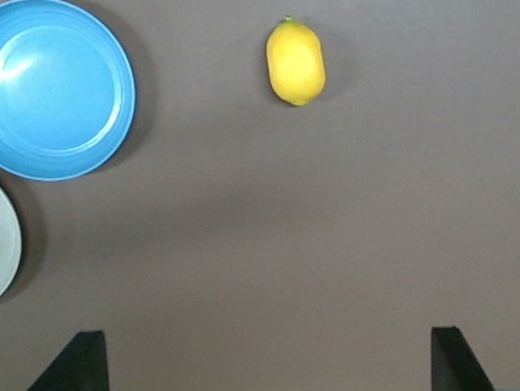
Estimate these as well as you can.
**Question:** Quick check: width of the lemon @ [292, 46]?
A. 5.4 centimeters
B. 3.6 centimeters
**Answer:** A. 5.4 centimeters

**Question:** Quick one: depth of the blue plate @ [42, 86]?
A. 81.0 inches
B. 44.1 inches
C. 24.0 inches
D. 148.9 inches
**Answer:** C. 24.0 inches

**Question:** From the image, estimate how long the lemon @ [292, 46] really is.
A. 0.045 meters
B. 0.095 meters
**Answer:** B. 0.095 meters

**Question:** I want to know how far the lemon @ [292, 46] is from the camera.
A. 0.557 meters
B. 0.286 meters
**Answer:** A. 0.557 meters

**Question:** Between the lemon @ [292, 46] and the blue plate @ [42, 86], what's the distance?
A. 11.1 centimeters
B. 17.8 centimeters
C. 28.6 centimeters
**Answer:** C. 28.6 centimeters

